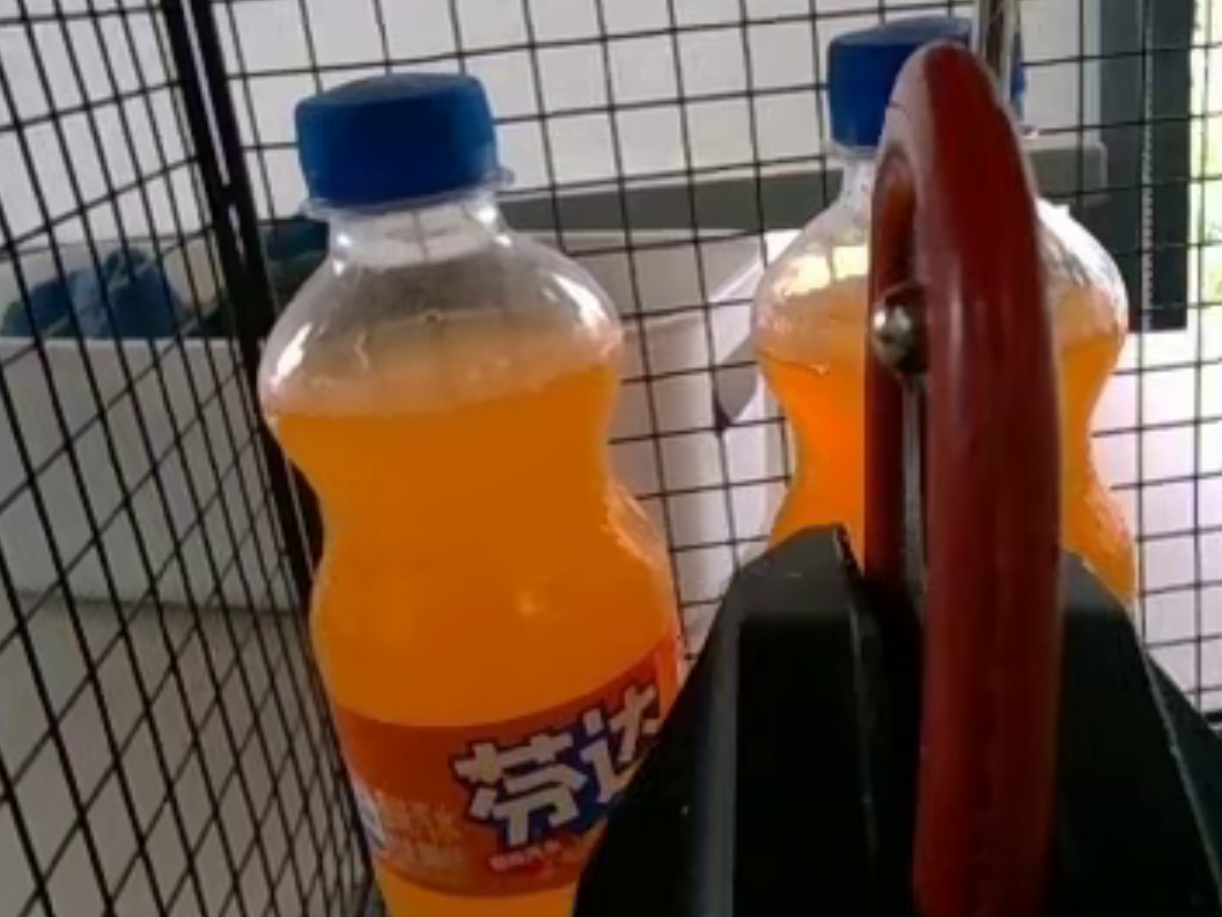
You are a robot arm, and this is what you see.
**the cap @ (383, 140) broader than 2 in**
No.

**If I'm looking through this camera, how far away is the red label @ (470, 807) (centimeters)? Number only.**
21.8

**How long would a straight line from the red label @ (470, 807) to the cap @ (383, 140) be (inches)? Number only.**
4.1

